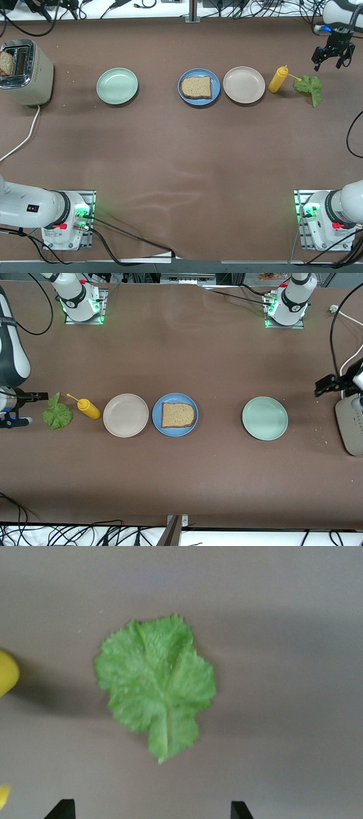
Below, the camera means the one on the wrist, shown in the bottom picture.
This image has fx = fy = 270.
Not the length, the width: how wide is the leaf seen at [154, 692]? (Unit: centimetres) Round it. That'd be about 11 cm.
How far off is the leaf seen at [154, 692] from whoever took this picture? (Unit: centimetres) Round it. It's about 27 cm away.
